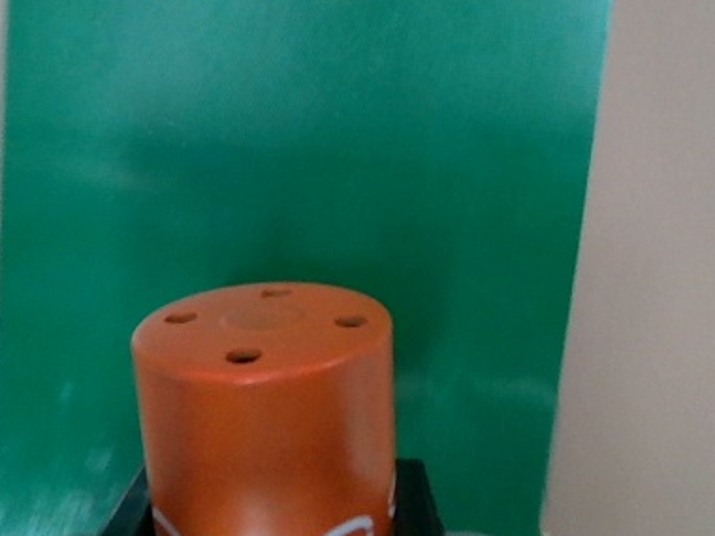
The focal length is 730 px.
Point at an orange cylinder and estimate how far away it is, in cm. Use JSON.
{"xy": [262, 378], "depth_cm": 10.9}
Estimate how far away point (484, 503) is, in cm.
19.7
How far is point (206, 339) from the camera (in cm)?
12.4
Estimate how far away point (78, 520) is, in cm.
18.9
